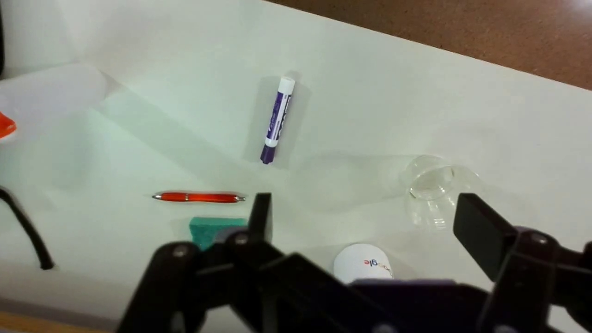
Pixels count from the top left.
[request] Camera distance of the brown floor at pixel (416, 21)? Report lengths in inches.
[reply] Roughly 43.3 in
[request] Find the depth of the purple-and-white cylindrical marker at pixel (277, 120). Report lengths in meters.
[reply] Roughly 0.430 m
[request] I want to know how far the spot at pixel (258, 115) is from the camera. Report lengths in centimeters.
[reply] Roughly 44.7 cm
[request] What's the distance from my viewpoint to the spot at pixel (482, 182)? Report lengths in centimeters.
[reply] Roughly 48.4 cm
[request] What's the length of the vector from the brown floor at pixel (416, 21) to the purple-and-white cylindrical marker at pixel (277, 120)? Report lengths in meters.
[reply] Roughly 0.887 m
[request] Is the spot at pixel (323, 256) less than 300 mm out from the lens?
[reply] No
